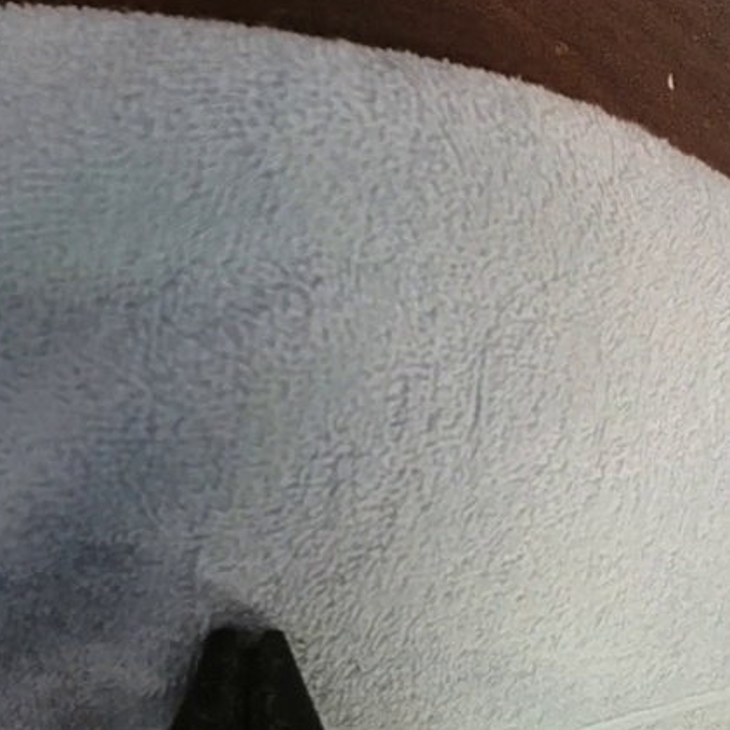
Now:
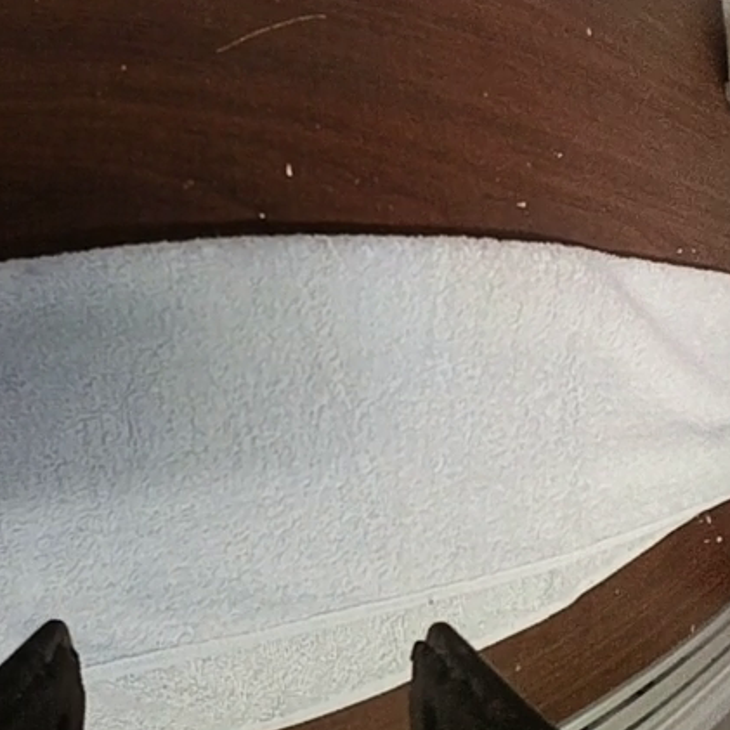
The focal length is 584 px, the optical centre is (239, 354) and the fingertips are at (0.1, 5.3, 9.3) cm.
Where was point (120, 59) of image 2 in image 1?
out of view
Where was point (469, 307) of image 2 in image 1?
out of view
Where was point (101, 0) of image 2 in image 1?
out of view
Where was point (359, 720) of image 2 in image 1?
out of view
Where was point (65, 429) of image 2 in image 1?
[369, 388]
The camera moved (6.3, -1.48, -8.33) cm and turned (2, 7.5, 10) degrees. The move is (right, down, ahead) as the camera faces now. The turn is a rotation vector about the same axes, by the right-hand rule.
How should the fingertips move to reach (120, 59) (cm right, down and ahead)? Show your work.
Match in image 1: out of view, so can't triangulate
Depth: about 18.8 cm
Right of the camera: about -4.3 cm
Down from the camera: about -10.5 cm
Offset = (right, down, depth) - fingertips = (-4.3, -10.5, 18.8) - (0.1, 5.3, 9.3) = (-4.4, -15.8, 9.5) cm
Would the fingertips close on that exact spot? no
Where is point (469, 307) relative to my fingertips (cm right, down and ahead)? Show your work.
Match in image 1: out of view, so can't triangulate
Depth: about 22.7 cm
Right of the camera: about 9.4 cm
Down from the camera: about -1.9 cm
Offset = (right, down, depth) - fingertips = (9.4, -1.9, 22.7) - (0.1, 5.3, 9.3) = (9.3, -7.2, 13.4) cm
Would the fingertips close on that exact spot? no
